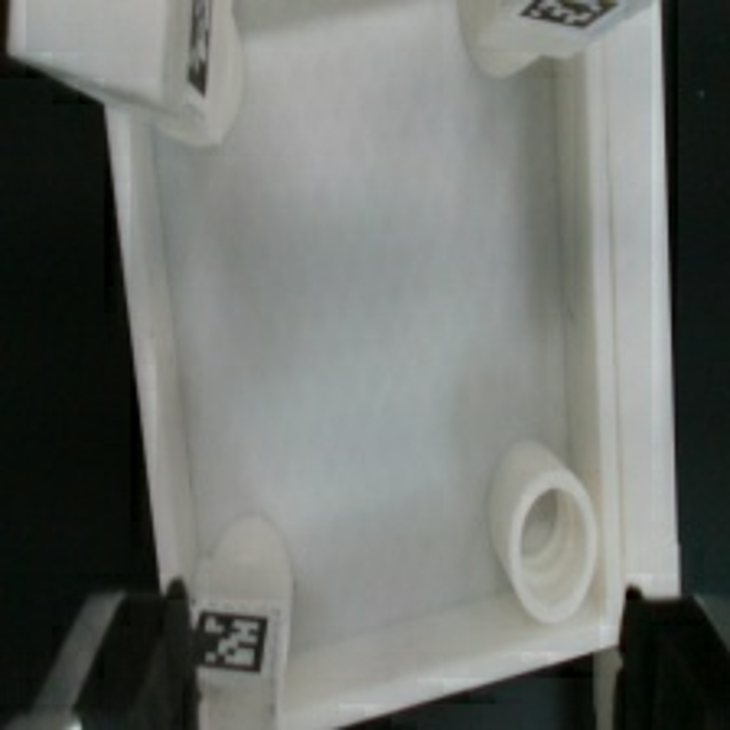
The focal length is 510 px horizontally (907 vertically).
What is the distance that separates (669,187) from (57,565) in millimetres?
260

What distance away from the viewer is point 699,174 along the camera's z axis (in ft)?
0.698

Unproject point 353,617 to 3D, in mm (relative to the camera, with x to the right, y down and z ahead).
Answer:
(-7, 60, 214)

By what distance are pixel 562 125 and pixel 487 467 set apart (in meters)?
0.081

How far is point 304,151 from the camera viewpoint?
19.7 centimetres

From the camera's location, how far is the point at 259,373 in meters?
0.203

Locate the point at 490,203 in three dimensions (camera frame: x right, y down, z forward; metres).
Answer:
(0.048, -0.035, 0.205)

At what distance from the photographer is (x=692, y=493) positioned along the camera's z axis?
0.224m

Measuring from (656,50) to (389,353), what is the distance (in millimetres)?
112

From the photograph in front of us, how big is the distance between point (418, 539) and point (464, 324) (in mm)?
54

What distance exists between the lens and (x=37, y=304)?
0.194m

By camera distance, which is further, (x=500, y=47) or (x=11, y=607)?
(x=11, y=607)

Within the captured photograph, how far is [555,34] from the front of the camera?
0.518 ft

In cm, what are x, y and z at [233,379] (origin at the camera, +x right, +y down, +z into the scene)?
(-5.4, 0.4, 20.2)

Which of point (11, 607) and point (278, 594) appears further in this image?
point (11, 607)

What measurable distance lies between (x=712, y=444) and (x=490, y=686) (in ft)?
0.369

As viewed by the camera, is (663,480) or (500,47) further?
(663,480)

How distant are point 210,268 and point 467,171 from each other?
0.336ft

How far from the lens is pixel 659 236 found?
18.5 cm

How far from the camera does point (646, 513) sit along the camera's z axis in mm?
194

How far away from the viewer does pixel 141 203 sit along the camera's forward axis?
176 mm
